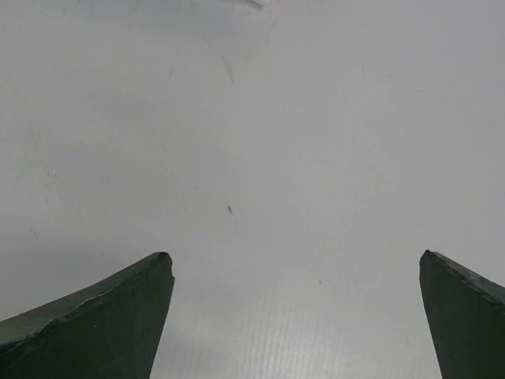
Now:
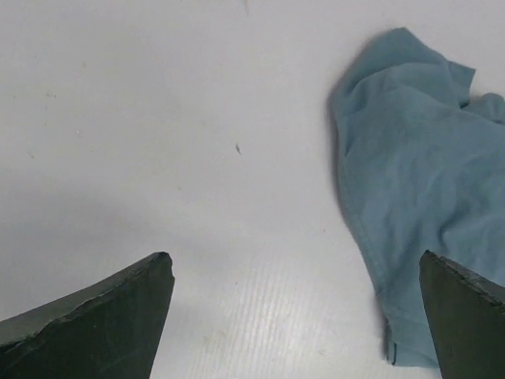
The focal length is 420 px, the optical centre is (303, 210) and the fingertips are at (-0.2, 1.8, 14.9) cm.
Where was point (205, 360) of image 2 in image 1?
out of view
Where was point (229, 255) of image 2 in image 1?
[227, 312]
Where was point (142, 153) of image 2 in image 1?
[138, 220]
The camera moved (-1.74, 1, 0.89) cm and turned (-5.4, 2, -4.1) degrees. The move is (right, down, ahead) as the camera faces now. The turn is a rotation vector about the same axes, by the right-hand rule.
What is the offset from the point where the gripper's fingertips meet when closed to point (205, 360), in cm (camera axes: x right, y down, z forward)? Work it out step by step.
Same point in image 1: out of view, so can't triangulate
Depth ≈ 27.6 cm
Right of the camera = (x - centre x) · depth / focal length = (205 - 303) · 27.6 / 420 = -6.4 cm
Down from the camera = (y - centre y) · depth / focal length = (360 - 210) · 27.6 / 420 = 9.9 cm
Offset = (right, down, depth) - fingertips = (-6.4, 9.9, 27.6) - (-0.2, 1.8, 14.9) = (-6.2, 8.1, 12.7) cm
If I closed now, would that point be between the fingertips? no
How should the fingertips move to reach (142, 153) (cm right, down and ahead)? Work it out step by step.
Same point in image 1: (138, 220)
Lens distortion: small
With the camera's turn undone = (138, 220) rotated by (5.4, -2, 4.1) degrees = (121, 168)
Shift in x = 121 - 142 = -21 px
Pixels from centre = 121 - 303 = -182 px
Depth = (focal length · move right - pixels from centre · move ahead) / shift = (420 · (-1.74) - (-182) · 0.89) / (-21) = (-730.8 - (-161.98)) / (-21) = -568.82 / (-21) = 27.1 cm
Right of the camera = (x - centre x) · depth / focal length = (142 - 303) · 27.1 / 420 = -10.4 cm
Down from the camera = (y - centre y) · depth / focal length = (153 - 210) · 27.1 / 420 = -3.7 cm
Offset = (right, down, depth) - fingertips = (-10.4, -3.7, 27.1) - (-0.2, 1.8, 14.9) = (-10.2, -5.5, 12.2) cm
If I closed now, would that point be between the fingertips? no
